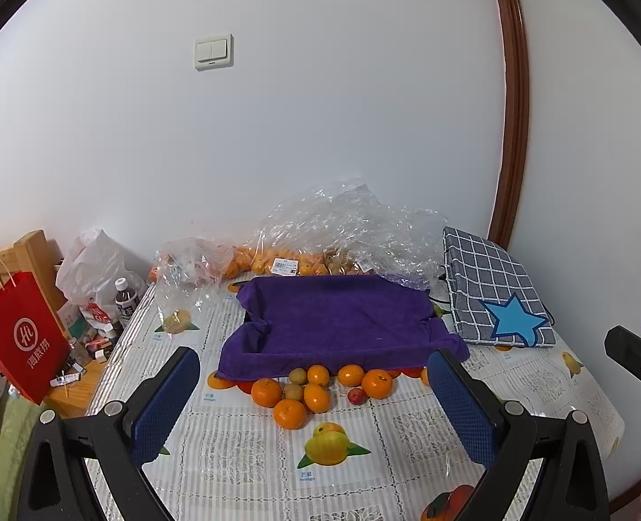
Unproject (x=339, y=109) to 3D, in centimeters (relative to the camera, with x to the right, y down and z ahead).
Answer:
(4.5, -35.0, 56.5)

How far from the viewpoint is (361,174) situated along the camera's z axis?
0.646 meters

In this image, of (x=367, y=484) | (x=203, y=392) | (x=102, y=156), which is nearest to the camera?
(x=367, y=484)

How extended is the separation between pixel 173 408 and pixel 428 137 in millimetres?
731

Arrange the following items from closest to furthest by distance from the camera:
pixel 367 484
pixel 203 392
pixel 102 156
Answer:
pixel 367 484 → pixel 203 392 → pixel 102 156

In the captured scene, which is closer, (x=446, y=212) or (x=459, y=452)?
(x=459, y=452)

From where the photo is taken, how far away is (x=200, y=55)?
0.450m

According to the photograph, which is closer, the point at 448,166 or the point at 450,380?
the point at 450,380

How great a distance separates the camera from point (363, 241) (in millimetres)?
599

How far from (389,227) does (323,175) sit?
0.199 m

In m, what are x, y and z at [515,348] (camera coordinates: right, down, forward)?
(0.371, 0.161, 0.403)

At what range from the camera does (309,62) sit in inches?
19.79

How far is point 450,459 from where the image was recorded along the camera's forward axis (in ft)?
0.799

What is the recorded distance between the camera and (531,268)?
2.022ft

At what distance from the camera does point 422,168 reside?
655 millimetres

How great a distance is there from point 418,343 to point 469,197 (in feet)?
1.660

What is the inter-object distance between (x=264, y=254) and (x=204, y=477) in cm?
47.4

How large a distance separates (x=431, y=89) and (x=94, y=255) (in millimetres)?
904

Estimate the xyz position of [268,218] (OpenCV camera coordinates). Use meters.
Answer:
(-0.118, -0.095, 0.614)

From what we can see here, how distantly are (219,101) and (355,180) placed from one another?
14.89 inches

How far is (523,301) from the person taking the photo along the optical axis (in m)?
0.482

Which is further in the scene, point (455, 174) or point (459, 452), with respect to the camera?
point (455, 174)

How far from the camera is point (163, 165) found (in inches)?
22.16
